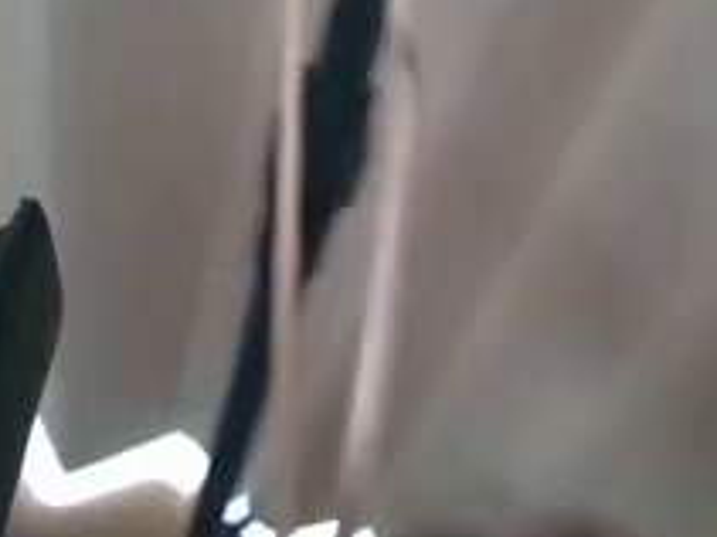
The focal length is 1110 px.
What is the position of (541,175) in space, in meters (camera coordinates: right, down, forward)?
(0.112, -0.056, 0.675)

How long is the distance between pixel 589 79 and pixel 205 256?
347 mm

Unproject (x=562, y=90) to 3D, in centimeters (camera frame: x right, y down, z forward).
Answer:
(11.3, -9.7, 61.4)

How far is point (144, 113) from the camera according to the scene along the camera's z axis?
2.362 feet

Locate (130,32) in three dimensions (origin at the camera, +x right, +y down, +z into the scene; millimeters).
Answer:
(-131, -137, 658)

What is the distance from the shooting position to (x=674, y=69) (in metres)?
0.587

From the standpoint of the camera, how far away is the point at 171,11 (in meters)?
0.638

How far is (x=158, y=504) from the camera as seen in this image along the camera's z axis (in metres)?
1.050

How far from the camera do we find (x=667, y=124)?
0.620 metres

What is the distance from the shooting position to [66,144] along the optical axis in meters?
0.766

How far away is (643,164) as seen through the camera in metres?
0.650

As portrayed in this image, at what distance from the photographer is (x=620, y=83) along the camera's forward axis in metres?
0.602

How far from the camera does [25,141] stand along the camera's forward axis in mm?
773
